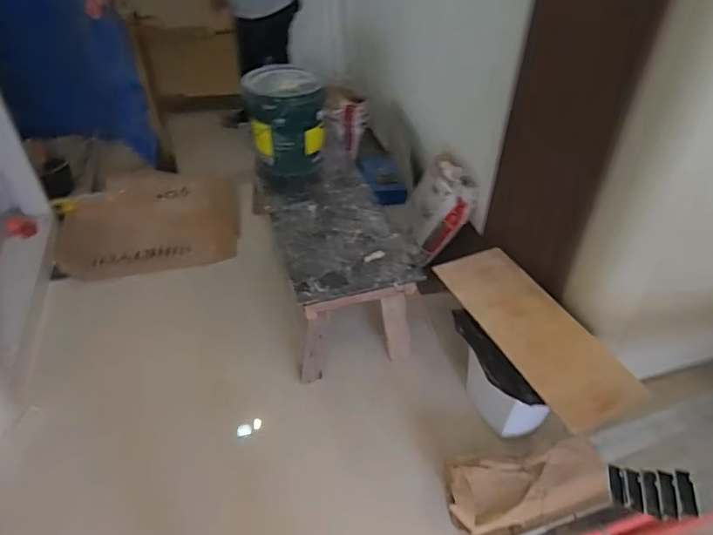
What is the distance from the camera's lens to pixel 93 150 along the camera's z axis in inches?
92.81

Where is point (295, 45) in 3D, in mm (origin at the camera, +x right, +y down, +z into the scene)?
(-287, -1050, 2399)

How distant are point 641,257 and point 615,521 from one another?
68.6 cm

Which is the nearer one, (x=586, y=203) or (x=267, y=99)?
(x=586, y=203)

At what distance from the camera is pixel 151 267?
2.090 metres

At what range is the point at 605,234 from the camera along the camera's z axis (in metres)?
1.308

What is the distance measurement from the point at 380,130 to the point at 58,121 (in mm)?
1485

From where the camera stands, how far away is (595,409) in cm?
119.9

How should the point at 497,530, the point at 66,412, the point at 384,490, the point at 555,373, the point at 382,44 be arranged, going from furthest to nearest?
1. the point at 382,44
2. the point at 66,412
3. the point at 384,490
4. the point at 497,530
5. the point at 555,373

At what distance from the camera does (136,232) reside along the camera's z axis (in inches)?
83.04

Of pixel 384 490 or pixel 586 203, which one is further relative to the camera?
pixel 384 490

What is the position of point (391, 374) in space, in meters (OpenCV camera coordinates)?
(0.121, 0.366, 1.738)

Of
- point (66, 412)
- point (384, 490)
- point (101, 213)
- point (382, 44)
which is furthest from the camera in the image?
point (382, 44)

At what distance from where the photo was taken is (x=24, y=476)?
152.1 centimetres

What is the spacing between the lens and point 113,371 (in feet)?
6.032

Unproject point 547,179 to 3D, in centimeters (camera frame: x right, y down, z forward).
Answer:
(53.8, -24.9, 142.5)

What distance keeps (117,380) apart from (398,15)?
6.360 ft

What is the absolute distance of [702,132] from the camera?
1.042m

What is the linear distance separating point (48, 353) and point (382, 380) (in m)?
1.174

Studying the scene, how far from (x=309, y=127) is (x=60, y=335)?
117.5 centimetres

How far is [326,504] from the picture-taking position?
59.09 inches

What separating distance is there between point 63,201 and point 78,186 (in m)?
0.107
